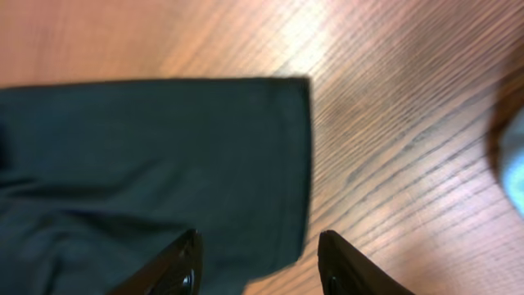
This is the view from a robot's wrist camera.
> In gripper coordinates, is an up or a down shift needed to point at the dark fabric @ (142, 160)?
Move down.
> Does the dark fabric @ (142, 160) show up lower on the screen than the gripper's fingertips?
No.
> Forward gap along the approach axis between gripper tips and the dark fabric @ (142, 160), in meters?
Around 0.165 m forward.
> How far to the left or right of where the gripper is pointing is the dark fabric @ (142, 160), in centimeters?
Approximately 11.9 cm left.
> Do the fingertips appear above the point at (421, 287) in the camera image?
Yes.
